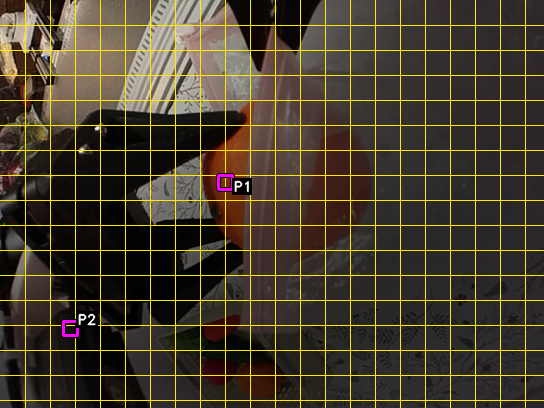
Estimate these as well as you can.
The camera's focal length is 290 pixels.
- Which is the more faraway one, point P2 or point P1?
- Point P1
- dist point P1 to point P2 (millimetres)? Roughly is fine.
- Around 77mm
